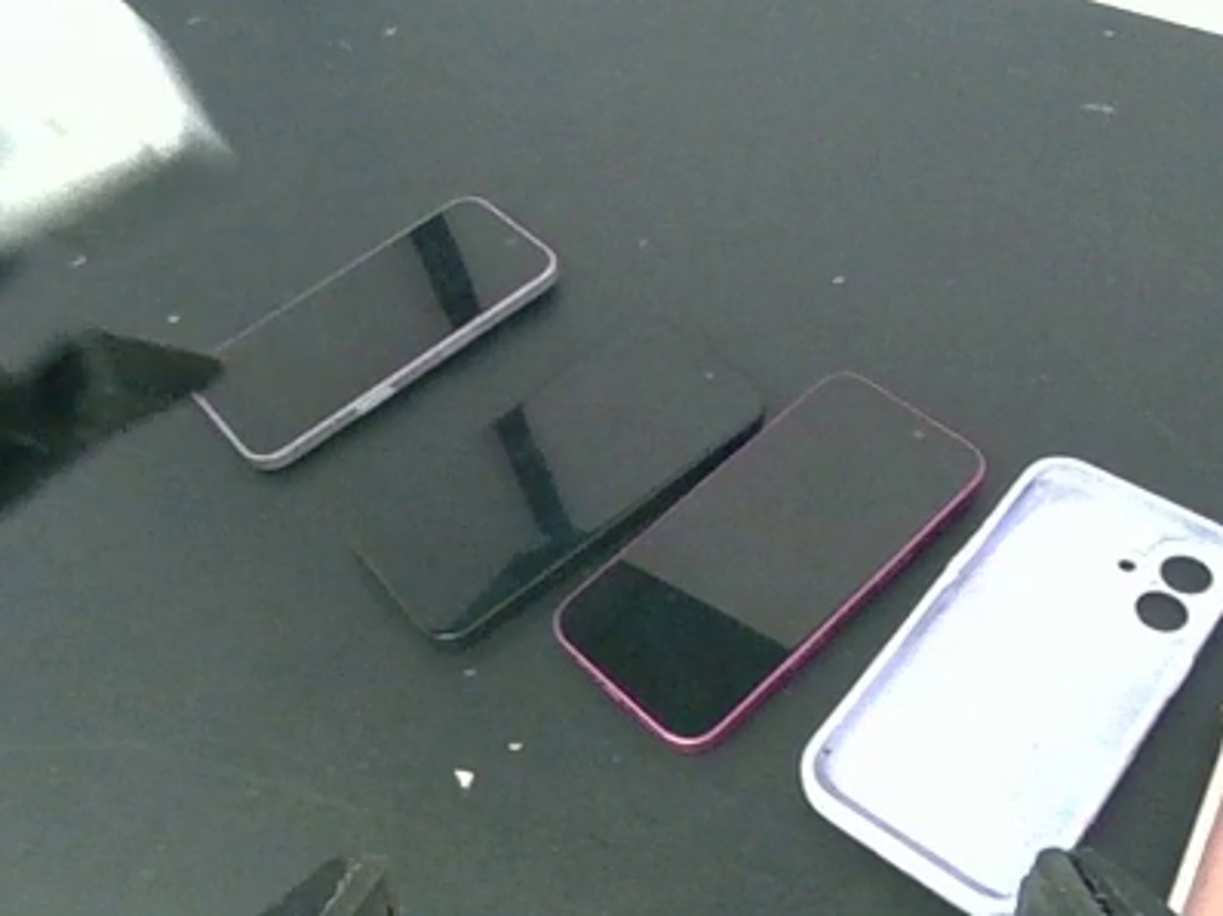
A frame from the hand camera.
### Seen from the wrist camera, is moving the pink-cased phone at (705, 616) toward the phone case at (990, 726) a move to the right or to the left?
right

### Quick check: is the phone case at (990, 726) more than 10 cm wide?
no

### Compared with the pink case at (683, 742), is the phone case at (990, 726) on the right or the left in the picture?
right

